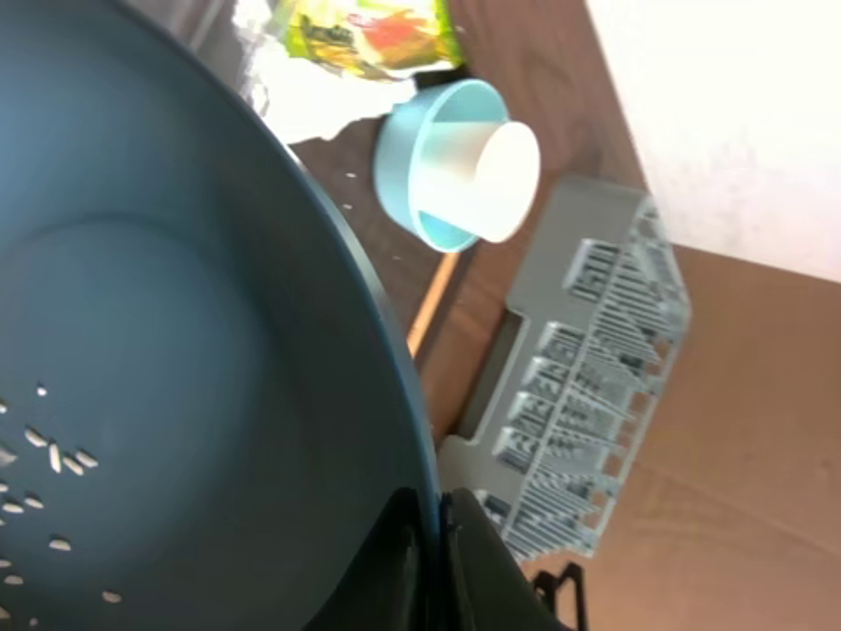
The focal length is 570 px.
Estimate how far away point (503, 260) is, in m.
0.60
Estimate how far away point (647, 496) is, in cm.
98.8
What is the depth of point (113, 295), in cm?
14.3
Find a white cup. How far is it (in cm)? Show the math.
Pixel: (477, 169)
Endpoints: (454, 225), (499, 123)
Size in pixels = √((499 - 454)² + (225 - 123)²) = 111 px
Physical size ≈ 7.0 cm
Depth = focal length × physical size / size in pixels = 570 × 7.0 / 111 = 35.9 cm
